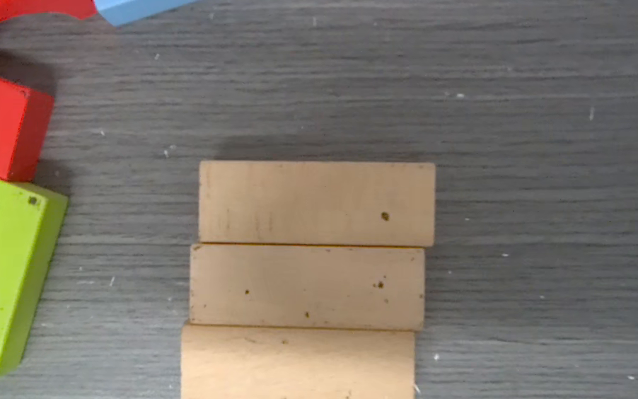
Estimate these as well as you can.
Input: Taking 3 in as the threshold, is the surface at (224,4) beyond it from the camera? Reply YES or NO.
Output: YES
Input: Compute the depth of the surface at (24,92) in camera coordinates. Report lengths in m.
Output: 0.154 m
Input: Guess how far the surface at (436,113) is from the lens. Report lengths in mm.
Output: 161 mm
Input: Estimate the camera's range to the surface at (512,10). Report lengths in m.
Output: 0.160 m
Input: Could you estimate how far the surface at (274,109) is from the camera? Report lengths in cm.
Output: 16.4 cm
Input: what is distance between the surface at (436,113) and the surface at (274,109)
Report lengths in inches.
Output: 2.1 in
